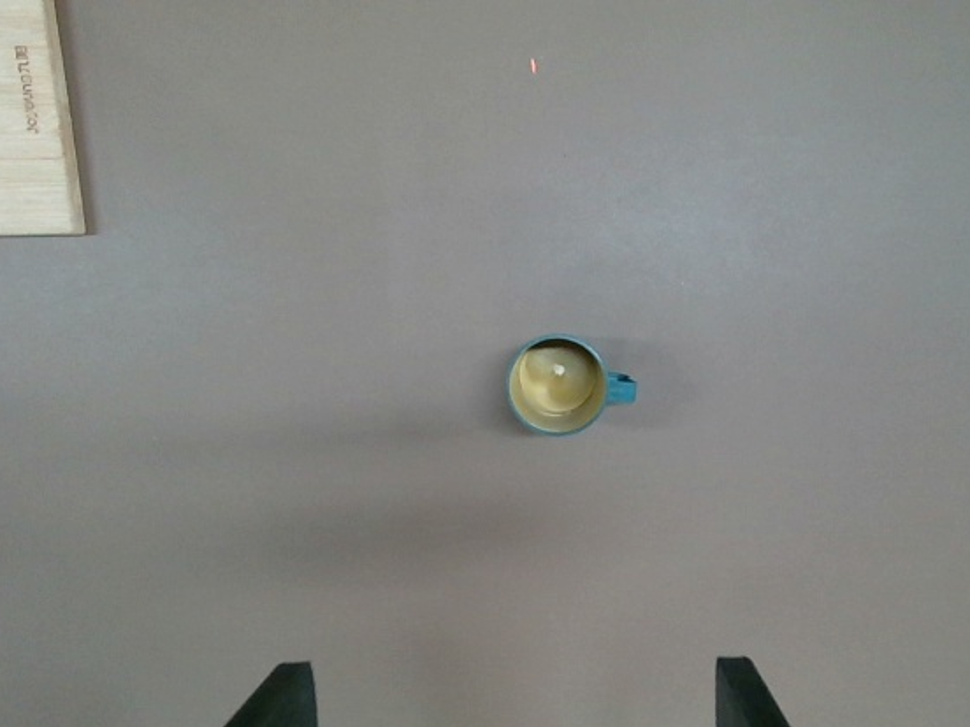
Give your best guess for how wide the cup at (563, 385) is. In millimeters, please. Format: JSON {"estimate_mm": 91}
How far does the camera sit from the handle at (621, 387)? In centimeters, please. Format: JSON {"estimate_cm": 61.4}
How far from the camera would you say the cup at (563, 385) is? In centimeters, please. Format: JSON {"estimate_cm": 63.7}
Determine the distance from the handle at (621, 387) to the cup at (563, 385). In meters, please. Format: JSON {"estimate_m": 0.057}
